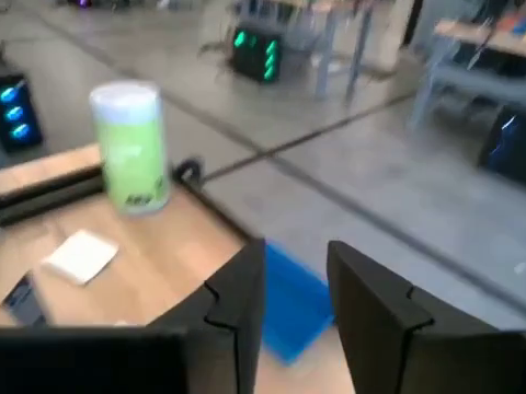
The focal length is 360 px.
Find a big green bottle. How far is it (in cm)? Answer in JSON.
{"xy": [133, 148], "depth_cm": 56.5}
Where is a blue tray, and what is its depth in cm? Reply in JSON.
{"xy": [290, 301], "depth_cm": 52.3}
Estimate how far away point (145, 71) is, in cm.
359.5
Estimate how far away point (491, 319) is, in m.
1.49
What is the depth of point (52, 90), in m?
3.00
